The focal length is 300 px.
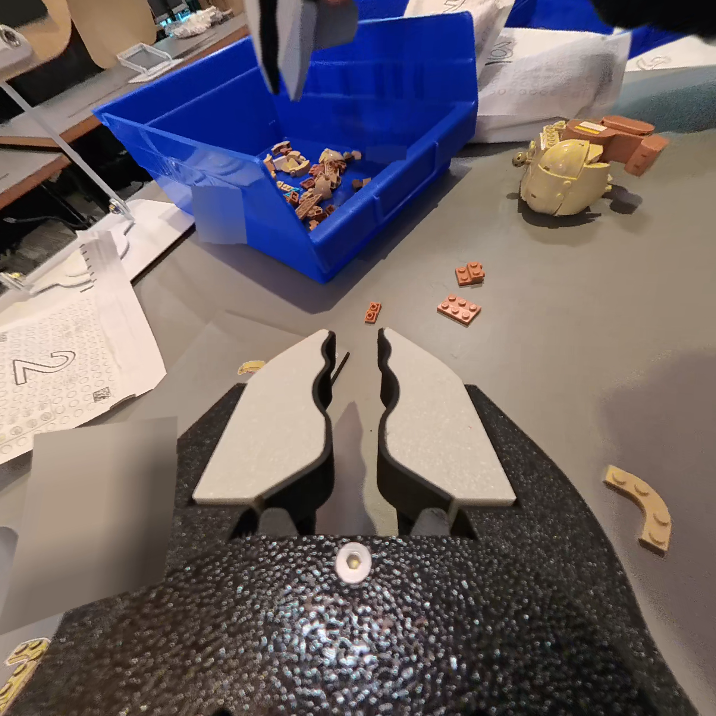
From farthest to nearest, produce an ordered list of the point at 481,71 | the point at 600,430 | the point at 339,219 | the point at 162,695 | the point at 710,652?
the point at 481,71
the point at 339,219
the point at 600,430
the point at 710,652
the point at 162,695

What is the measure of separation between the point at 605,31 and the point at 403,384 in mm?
664

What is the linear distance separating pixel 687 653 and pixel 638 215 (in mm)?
250

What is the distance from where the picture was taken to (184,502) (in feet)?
0.203

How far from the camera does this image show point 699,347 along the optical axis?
16.0 centimetres

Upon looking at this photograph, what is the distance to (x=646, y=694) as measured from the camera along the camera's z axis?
40 millimetres

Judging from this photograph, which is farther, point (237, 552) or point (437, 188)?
point (437, 188)

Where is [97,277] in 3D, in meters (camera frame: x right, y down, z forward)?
(-0.232, -0.072, 0.268)

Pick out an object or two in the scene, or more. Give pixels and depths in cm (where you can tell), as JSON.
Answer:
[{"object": "blue parts bin", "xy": [387, 217]}, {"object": "grey bench", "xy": [581, 348], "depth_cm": 17.3}]

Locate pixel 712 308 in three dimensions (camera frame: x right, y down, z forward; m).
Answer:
(0.199, -0.028, 0.169)

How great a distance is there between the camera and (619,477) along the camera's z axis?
133mm

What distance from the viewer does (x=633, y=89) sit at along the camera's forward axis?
30.5 cm

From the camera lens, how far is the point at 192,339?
247 mm

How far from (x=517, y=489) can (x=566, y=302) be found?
0.567 feet

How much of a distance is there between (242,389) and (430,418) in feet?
0.184

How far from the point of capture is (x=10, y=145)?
4.345 ft

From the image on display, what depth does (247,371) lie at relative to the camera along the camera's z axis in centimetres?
21.3

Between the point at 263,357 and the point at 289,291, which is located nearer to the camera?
the point at 263,357
